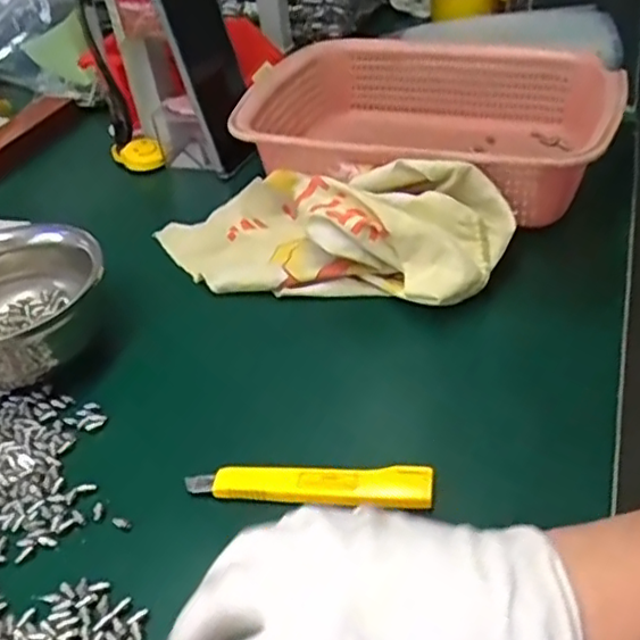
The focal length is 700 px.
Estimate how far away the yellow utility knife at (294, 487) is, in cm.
36.0
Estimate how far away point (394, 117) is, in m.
0.56
